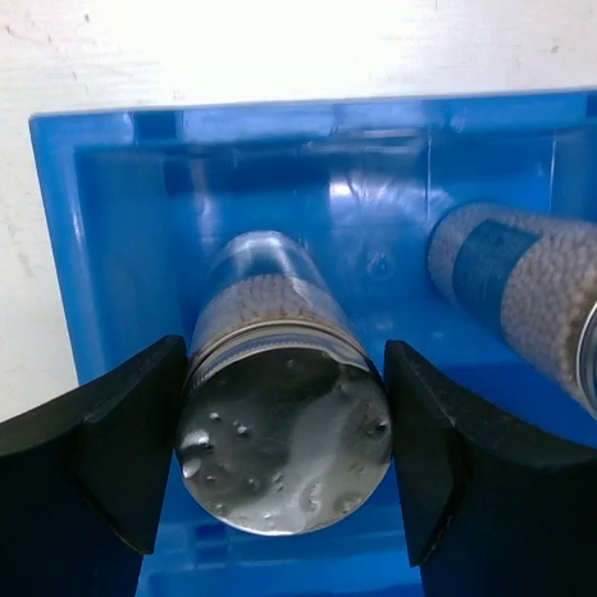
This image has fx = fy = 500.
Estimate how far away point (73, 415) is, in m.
0.087
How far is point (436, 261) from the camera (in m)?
0.258
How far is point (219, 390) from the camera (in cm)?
11.5
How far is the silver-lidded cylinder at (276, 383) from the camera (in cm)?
11.8
